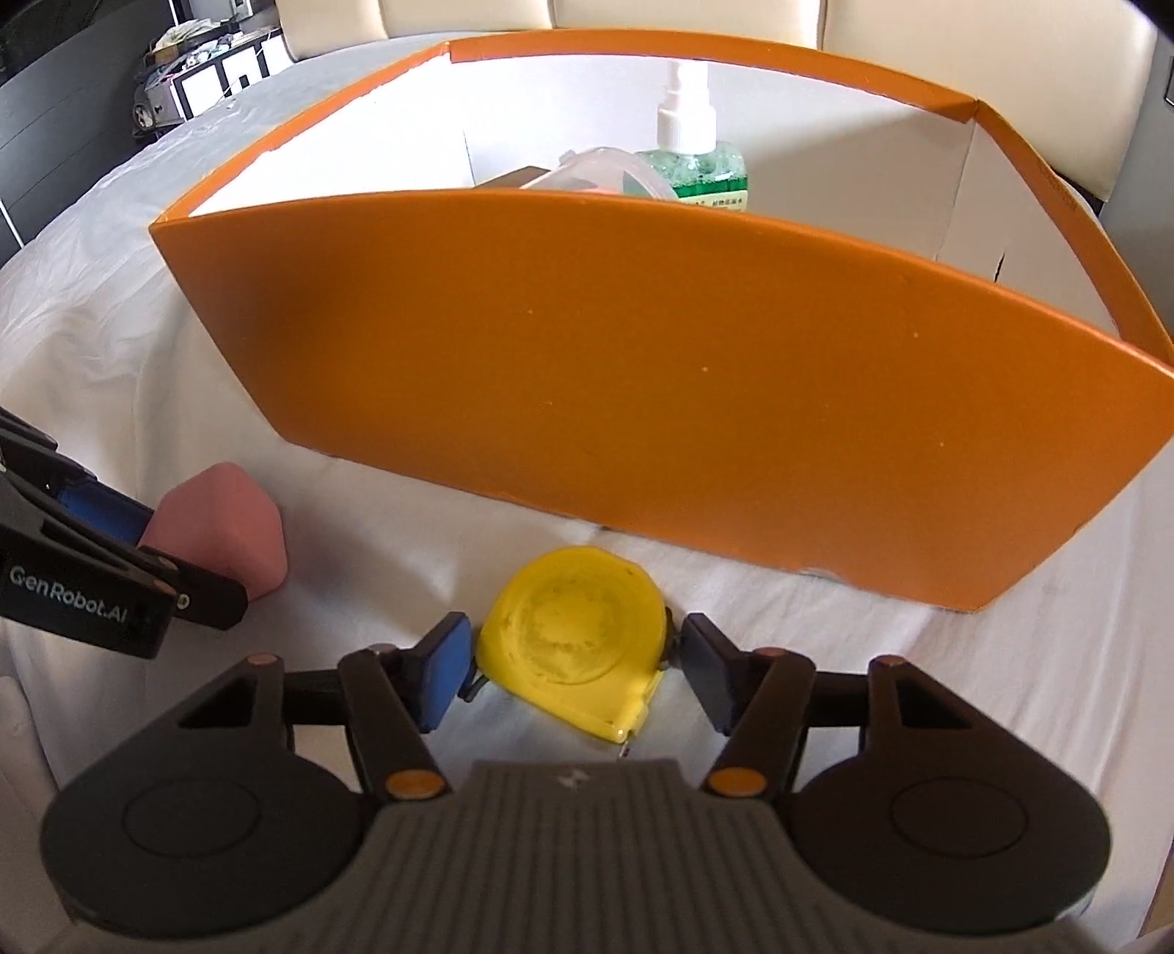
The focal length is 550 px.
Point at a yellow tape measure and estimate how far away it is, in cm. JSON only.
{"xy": [579, 638], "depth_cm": 12.6}
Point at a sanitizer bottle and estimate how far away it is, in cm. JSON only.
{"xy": [694, 158], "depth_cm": 17.3}
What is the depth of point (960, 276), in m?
0.07
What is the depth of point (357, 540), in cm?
18.8
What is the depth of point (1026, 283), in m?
0.14
